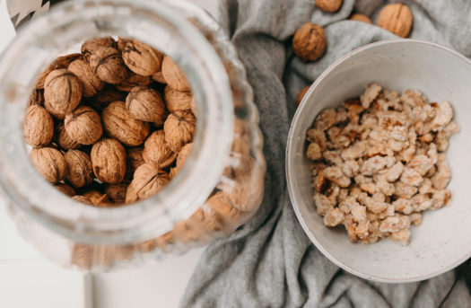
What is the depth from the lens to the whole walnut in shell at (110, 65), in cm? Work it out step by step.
Edge pixels: (99, 47), (117, 84)
Real size across the view ≈ 4.2 cm
Apparent size = sqrt((117 - 99)^2 + (84 - 47)^2) = 41 px
Focal length ≈ 440 px
Distance = focal length * real size / apparent size = 440 * 4.2 / 41 = 45.1 cm
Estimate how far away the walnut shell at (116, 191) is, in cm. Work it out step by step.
Edge pixels: (105, 192), (126, 192)
Real size across the view ≈ 2.4 cm
Apparent size = 126 - 105 = 21 px
Distance = focal length * real size / apparent size = 440 * 2.4 / 21 = 50.3 cm
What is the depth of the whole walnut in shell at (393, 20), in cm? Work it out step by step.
Edge pixels: (380, 11), (412, 25)
Real size across the view ≈ 5.1 cm
Apparent size = sqrt((412 - 380)^2 + (25 - 11)^2) = 35 px
Distance = focal length * real size / apparent size = 440 * 5.1 / 35 = 64.1 cm
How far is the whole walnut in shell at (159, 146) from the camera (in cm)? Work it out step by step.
Edge pixels: (151, 133), (169, 166)
Real size across the view ≈ 3.9 cm
Apparent size = sqrt((169 - 151)^2 + (166 - 133)^2) = 38 px
Distance = focal length * real size / apparent size = 440 * 3.9 / 38 = 45.2 cm
